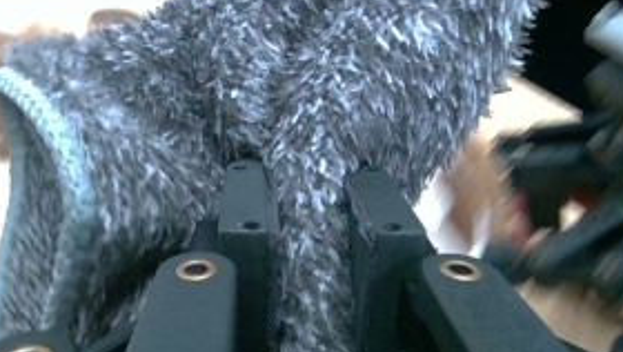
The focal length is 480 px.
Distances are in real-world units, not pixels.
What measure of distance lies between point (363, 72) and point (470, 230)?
0.769ft

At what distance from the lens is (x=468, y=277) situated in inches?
2.95

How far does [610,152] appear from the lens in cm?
21.9

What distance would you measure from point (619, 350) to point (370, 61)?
0.069 m

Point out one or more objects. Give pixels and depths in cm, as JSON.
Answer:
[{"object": "grey fuzzy garment", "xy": [290, 61], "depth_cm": 12.0}]

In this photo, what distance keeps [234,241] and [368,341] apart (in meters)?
0.030

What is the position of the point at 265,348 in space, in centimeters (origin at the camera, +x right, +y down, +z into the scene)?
(-0.8, 3.2, 8.6)

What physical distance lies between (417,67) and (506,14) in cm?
2.5

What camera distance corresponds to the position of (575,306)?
0.947 feet

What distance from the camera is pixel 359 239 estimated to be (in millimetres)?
89

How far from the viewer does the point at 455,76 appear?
0.371ft

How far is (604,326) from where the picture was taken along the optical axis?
0.283 meters

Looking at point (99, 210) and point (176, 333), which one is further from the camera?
point (99, 210)

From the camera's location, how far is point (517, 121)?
1.359 feet

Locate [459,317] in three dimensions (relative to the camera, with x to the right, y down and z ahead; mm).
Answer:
(20, 19, 66)

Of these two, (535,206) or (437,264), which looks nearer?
(437,264)

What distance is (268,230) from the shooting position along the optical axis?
0.267 ft
